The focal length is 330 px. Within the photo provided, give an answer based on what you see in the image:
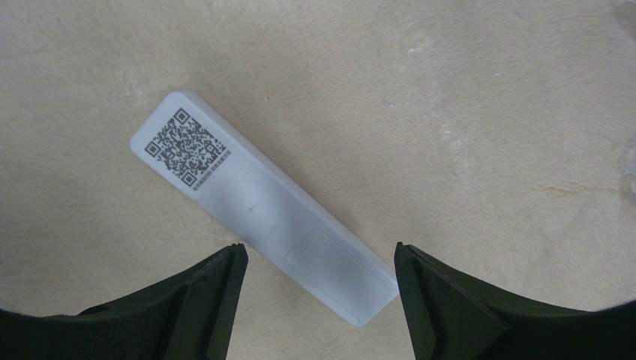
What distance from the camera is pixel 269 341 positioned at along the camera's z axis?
20.0 cm

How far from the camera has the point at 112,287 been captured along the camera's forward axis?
0.590ft

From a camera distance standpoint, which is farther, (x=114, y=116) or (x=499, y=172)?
(x=499, y=172)

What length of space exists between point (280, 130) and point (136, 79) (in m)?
0.07

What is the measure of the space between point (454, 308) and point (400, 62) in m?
0.12

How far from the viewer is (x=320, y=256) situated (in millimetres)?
162

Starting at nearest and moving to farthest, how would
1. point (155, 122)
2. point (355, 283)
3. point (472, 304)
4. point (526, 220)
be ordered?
1. point (472, 304)
2. point (155, 122)
3. point (355, 283)
4. point (526, 220)

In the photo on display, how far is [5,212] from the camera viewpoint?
163 mm

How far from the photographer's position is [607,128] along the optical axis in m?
0.18

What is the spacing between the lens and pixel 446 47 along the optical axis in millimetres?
161

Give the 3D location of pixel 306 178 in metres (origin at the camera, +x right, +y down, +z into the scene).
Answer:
(-0.009, -0.003, 0.173)

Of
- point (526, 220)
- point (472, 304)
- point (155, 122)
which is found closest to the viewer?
point (472, 304)

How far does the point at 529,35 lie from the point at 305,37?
0.11m

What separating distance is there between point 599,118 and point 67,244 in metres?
0.30

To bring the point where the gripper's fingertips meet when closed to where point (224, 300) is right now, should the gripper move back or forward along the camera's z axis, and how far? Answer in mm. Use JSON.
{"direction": "back", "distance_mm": 33}

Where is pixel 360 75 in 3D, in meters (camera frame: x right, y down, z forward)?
(0.018, -0.054, 0.160)

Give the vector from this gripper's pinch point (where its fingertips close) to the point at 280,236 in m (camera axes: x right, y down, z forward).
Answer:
(-0.019, -0.001, 0.009)

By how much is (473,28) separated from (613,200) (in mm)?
139

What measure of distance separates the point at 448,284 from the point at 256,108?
0.12 m

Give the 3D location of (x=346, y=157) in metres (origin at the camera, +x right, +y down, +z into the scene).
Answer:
(0.012, -0.014, 0.172)

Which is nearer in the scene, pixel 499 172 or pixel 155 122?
pixel 155 122

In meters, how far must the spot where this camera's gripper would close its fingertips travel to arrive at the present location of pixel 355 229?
0.04

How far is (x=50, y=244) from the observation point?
17.0cm

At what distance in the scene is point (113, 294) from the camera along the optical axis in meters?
0.18

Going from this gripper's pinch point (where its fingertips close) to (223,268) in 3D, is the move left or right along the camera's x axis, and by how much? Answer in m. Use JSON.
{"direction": "left", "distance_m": 0.034}

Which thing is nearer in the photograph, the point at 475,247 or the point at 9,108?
the point at 9,108

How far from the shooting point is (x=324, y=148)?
0.17 metres
